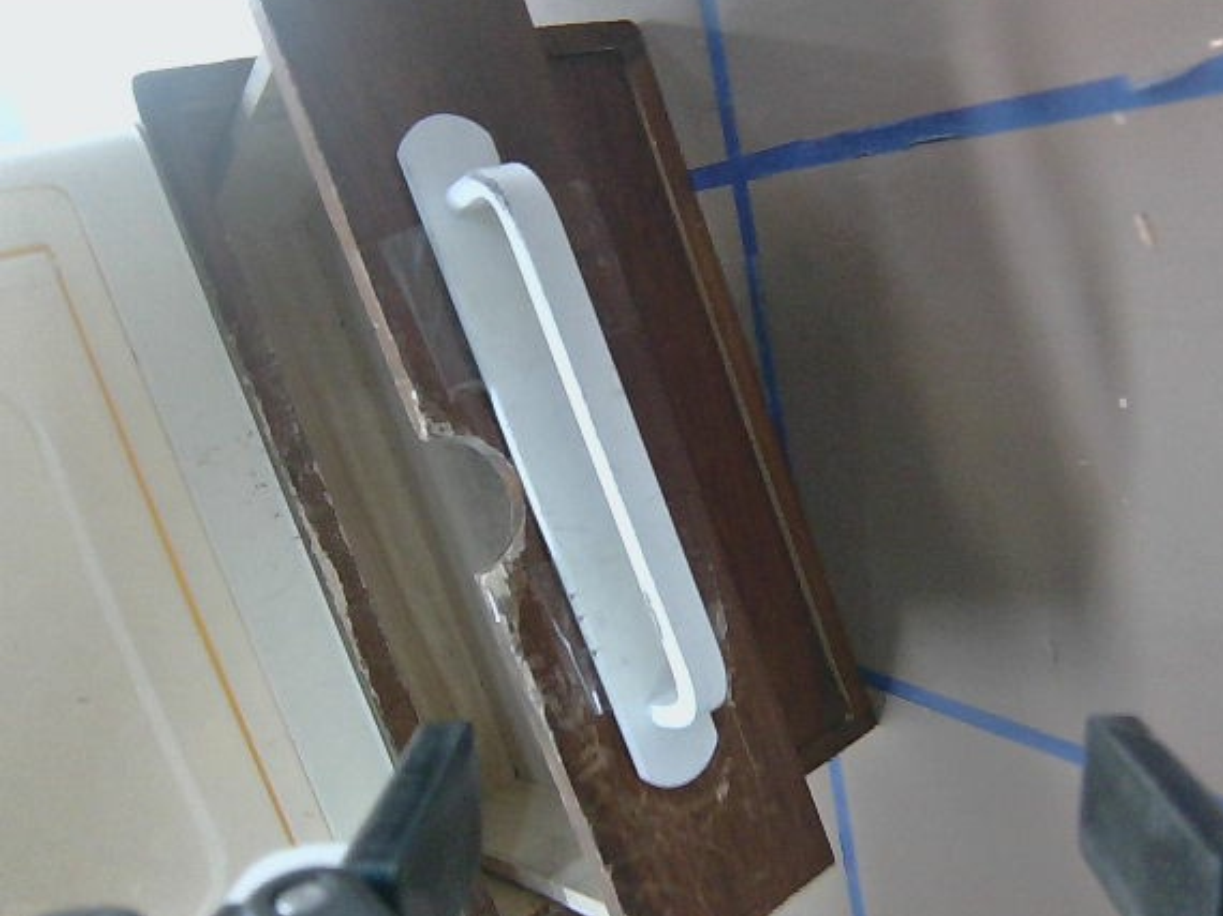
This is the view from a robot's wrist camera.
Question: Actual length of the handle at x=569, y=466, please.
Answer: Approximately 8.1 inches.

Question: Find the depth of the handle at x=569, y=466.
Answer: Approximately 11.4 inches.

